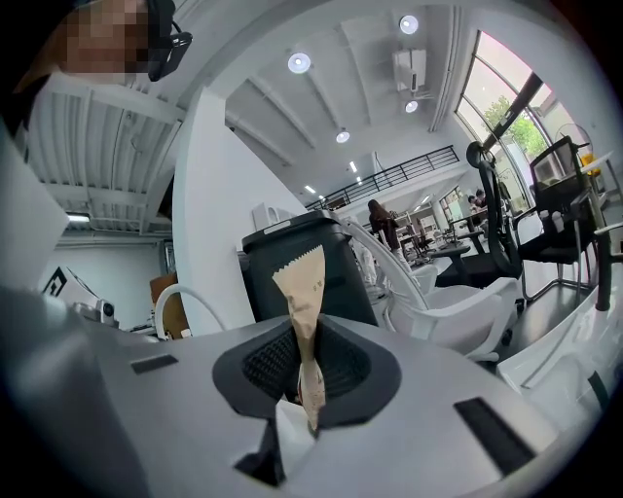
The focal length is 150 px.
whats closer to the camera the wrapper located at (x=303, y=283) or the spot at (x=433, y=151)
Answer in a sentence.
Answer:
The nearer to the camera, of the wrapper located at (x=303, y=283) and the spot at (x=433, y=151), is the wrapper located at (x=303, y=283).
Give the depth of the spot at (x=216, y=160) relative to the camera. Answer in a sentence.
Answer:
In camera coordinates, the spot at (x=216, y=160) has a depth of 2 ft.
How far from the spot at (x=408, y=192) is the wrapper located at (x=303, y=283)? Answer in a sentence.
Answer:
The Euclidean distance from the wrapper located at (x=303, y=283) to the spot at (x=408, y=192) measures 18 ft.
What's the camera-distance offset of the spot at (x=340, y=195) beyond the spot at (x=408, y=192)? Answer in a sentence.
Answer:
Taking the spot at (x=408, y=192) as the reference, the spot at (x=340, y=195) is farther away by 4 ft.
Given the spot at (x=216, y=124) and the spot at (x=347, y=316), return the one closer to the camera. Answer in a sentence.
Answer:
Of the spot at (x=216, y=124) and the spot at (x=347, y=316), nearest the camera position is the spot at (x=347, y=316).
